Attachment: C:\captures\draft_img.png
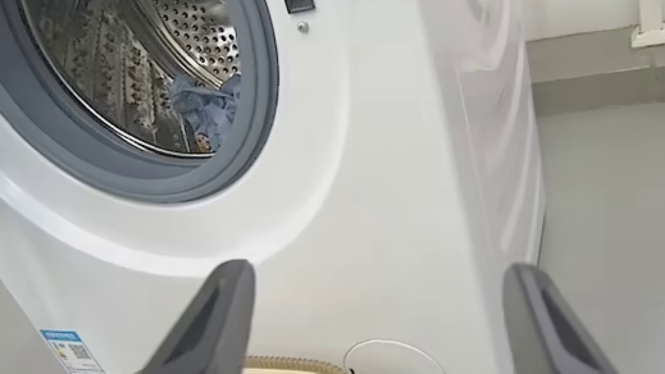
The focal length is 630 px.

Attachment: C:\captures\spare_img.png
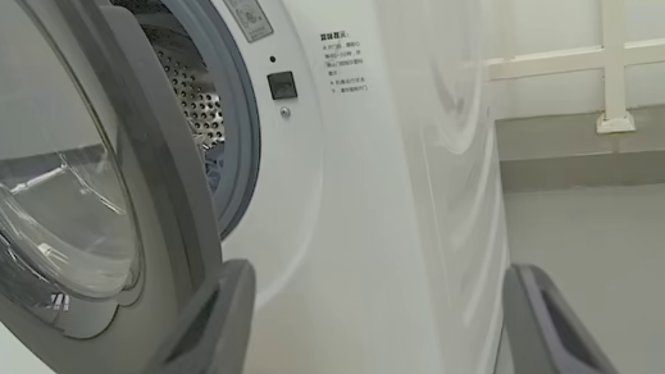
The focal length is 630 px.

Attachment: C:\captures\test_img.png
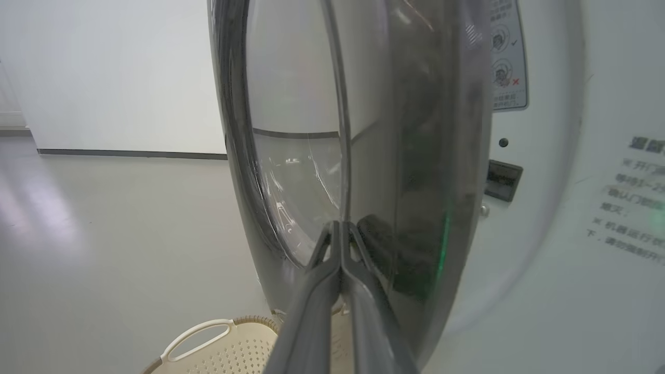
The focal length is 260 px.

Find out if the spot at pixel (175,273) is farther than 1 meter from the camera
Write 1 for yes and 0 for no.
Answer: 0
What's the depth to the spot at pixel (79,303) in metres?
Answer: 0.578
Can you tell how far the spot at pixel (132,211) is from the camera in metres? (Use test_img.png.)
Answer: 0.979
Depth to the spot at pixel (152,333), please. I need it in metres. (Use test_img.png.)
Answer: 0.517
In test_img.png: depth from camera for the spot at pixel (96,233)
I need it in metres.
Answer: 0.846
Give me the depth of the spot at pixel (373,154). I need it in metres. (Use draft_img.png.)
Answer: 0.477
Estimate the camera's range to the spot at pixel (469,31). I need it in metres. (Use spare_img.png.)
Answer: 0.678
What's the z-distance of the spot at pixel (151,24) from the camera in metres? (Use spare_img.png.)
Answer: 0.511
